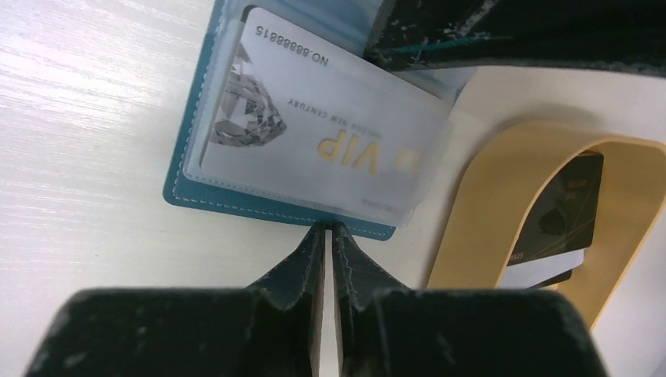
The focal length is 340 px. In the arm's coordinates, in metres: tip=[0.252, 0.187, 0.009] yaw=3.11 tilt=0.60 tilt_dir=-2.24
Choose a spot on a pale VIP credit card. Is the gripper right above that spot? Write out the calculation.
Pale VIP credit card: at (327, 131)
Going straight down, the gripper lands at: (325, 224)
Gap right in the image ≈ -0.004 m
Gap up in the image ≈ 0.046 m
Image right, in the arm's axes = (cos(yaw), sin(yaw)) = (cos(3.11), sin(3.11)) = (-1.000, 0.032)
Image up, in the arm's axes = (-sin(yaw), cos(yaw)) = (-0.032, -1.000)
Move = gap right × image right + gap up × image up = -0.004 × (-1.000, 0.032) + 0.046 × (-0.032, -1.000) = (0.003, -0.046) m
Goal = tip + move = (0.252, 0.187) + (0.003, -0.046) = (0.255, 0.141) m
Length of the move = √(0.003² + (-0.046)²) = 0.046 m
Lined up (within 0.02 m)? 0.046 ≥ 0.02, so no
